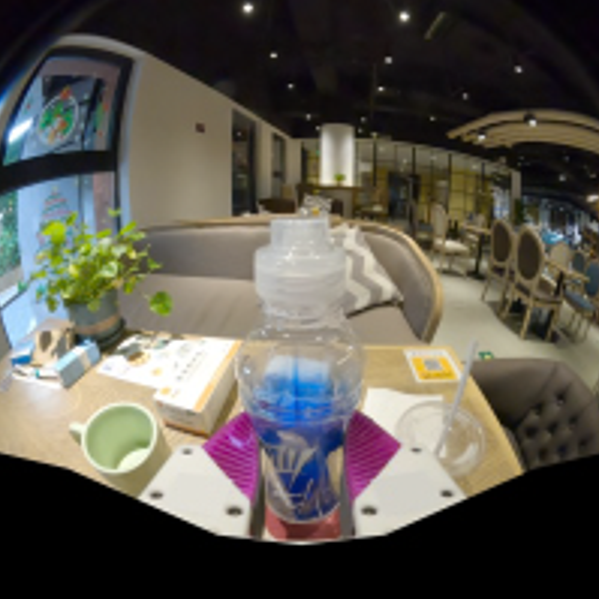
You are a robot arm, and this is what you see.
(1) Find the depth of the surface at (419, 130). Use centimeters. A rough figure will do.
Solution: approx. 454 cm
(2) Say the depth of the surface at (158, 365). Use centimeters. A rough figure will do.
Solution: approx. 42 cm
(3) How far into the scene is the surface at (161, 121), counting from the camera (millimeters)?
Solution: approx. 1602 mm
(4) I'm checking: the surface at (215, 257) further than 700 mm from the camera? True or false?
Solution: true
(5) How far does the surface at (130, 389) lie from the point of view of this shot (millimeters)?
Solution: approx. 355 mm
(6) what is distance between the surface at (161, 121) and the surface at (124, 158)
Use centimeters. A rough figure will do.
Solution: approx. 54 cm
